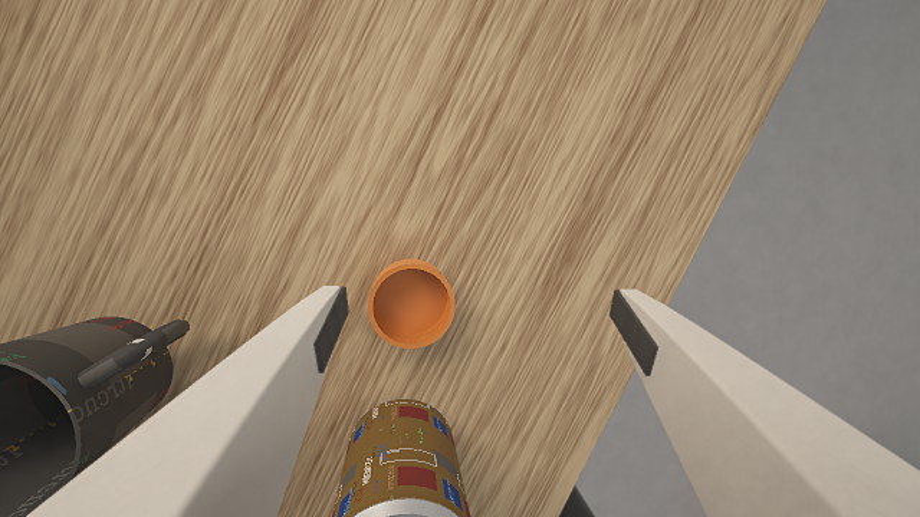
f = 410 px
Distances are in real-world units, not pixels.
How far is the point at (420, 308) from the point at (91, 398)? about 17 centimeters
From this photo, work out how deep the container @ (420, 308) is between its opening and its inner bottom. about 2 centimeters
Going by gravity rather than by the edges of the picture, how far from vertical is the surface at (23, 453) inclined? about 3 degrees
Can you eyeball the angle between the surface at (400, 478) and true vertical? about 0 degrees
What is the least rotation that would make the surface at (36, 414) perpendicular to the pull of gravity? about 87 degrees
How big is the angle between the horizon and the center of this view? about 80 degrees
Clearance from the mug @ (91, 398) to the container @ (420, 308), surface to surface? about 10 centimeters
